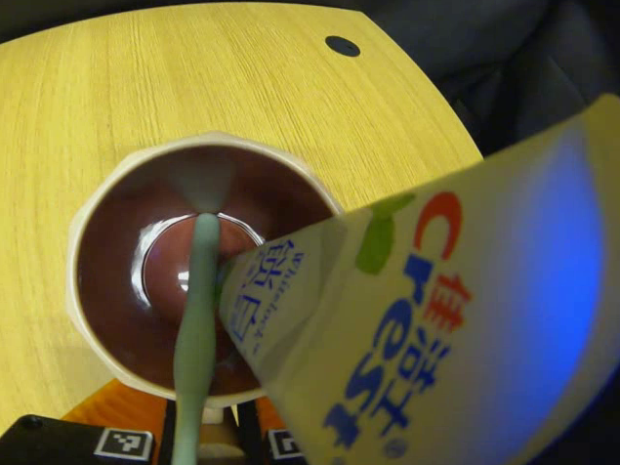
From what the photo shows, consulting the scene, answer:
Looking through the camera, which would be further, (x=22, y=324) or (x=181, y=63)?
(x=181, y=63)

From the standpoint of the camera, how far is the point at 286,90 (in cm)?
30.9

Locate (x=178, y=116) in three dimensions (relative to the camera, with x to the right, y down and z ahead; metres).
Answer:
(-0.119, -0.127, 0.258)

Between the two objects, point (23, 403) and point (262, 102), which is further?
point (262, 102)

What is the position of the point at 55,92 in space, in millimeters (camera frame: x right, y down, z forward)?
(-255, -175, 216)

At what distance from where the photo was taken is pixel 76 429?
51mm

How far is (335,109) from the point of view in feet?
1.06

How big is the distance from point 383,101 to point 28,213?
414mm

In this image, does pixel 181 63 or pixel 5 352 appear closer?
pixel 5 352

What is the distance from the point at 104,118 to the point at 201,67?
12.6 centimetres

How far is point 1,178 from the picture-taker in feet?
0.59

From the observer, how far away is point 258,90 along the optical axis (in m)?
0.30

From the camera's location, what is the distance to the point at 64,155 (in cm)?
20.9

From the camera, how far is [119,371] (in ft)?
0.24

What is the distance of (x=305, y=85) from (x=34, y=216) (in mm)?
320

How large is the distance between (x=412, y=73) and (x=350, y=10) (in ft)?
0.60

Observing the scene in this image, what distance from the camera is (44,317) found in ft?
0.56

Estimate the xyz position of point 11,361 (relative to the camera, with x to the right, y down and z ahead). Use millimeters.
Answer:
(-238, 135, 150)

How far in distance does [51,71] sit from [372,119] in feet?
1.26

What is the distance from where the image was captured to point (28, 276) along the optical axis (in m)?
0.17

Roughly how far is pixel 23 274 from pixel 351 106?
15.19 inches
